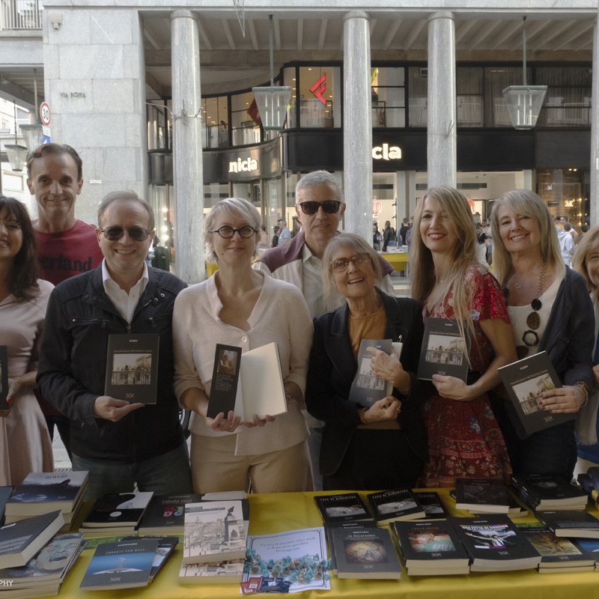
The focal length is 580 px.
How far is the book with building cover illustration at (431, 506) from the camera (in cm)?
243.8
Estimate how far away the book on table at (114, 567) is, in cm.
197.9
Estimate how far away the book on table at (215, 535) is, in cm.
209.6
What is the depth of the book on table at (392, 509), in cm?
240.4
